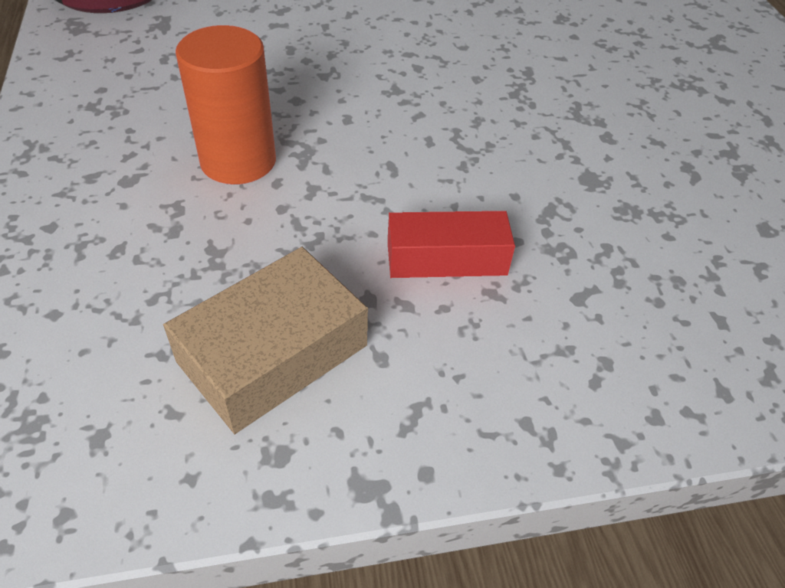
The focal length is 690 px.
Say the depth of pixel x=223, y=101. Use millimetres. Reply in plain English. Pixel x=223, y=101 sits about 307 millimetres away.
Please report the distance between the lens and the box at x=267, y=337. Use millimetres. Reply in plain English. The box at x=267, y=337 sits about 254 millimetres away.
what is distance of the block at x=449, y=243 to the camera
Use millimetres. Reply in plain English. That's 297 millimetres.
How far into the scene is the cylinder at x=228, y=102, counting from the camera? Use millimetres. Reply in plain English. It's about 308 millimetres away.
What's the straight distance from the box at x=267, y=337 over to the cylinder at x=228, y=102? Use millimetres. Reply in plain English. I'd say 118 millimetres.
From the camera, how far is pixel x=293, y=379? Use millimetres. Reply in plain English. 261 millimetres.
